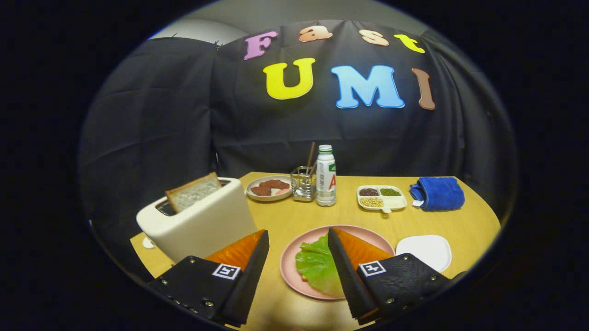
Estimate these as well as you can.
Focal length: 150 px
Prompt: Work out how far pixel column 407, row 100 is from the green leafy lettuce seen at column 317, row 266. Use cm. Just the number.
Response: 89.2

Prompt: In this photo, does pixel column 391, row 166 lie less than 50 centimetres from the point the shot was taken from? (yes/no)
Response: no

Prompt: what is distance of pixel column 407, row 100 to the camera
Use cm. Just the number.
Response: 55.5

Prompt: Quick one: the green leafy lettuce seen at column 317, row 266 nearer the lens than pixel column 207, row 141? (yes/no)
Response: yes

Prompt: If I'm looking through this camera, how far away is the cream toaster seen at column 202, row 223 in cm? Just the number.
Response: 17.5

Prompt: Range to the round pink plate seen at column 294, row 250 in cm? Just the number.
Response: 25.8

